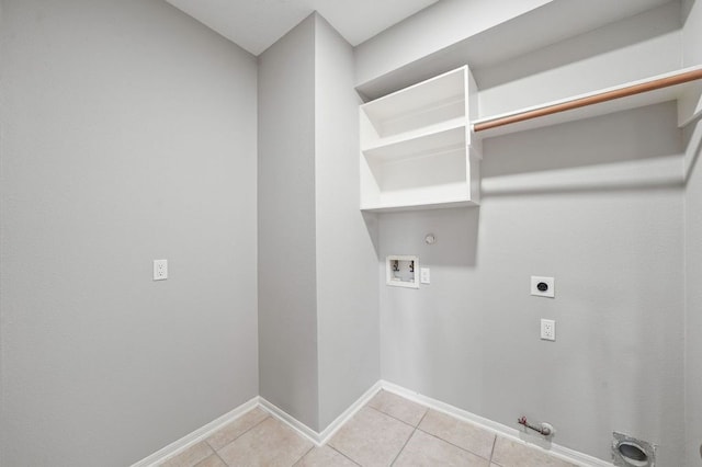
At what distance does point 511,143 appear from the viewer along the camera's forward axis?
1.55 m

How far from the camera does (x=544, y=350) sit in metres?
1.46

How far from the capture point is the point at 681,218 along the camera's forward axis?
1169 millimetres

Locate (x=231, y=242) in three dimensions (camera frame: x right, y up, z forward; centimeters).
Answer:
(-85, -7, 179)

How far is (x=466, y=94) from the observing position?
145cm

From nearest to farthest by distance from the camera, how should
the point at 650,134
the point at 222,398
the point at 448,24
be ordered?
the point at 650,134 → the point at 448,24 → the point at 222,398

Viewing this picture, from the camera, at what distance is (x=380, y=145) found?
1.77 m

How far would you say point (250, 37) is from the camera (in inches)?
69.4

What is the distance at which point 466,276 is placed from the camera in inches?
67.3

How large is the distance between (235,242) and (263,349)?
0.83m

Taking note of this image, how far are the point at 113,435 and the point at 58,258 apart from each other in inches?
36.8

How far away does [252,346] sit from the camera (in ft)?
6.26

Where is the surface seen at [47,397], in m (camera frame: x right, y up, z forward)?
(-1.35, -0.73, 1.11)

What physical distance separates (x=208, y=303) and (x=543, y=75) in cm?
249

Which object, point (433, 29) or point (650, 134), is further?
point (433, 29)

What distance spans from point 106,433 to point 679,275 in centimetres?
287

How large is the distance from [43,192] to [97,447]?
4.08 ft

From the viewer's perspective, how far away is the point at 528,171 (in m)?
1.51

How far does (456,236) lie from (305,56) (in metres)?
1.56

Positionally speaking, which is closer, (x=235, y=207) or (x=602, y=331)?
(x=602, y=331)

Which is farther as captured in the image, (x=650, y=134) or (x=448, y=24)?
(x=448, y=24)

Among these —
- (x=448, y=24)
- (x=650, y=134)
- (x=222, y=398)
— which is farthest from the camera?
(x=222, y=398)

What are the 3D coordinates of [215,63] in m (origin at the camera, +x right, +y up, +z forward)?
(-0.93, 1.17, 1.71)
